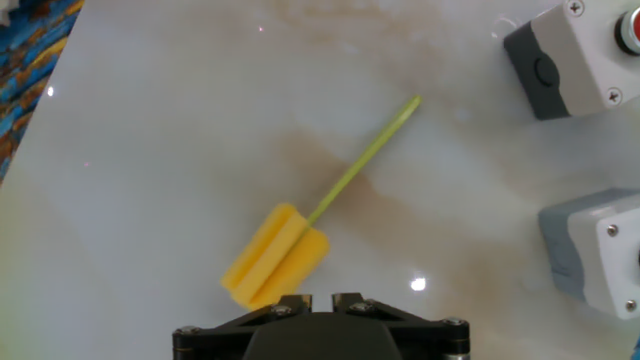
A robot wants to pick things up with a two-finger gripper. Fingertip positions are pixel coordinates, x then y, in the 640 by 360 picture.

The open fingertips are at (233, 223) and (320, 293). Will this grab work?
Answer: Yes

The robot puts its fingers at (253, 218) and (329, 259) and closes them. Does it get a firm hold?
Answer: Yes

